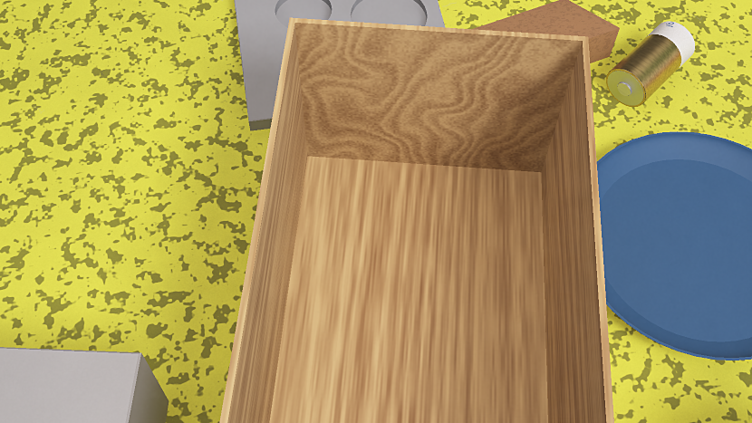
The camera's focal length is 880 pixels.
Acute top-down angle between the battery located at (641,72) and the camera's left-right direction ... 46°
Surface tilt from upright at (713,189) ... 90°
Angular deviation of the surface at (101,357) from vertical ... 89°
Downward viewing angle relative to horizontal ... 59°
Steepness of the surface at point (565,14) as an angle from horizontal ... 25°
